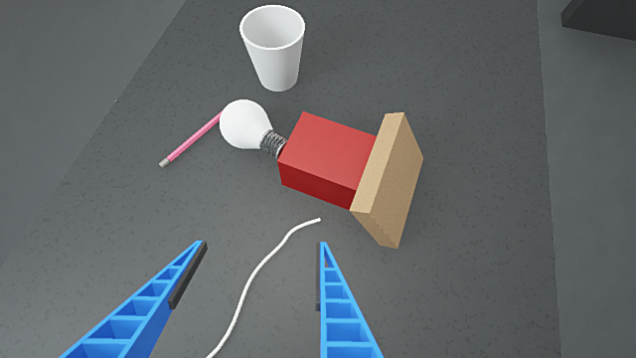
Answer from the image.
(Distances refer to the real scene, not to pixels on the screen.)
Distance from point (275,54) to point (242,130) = 10 cm
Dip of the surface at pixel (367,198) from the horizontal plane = 33 deg
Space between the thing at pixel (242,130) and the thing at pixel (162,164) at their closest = 2 cm
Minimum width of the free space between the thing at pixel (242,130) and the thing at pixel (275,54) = 5 cm
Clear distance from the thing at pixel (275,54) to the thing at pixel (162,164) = 5 cm
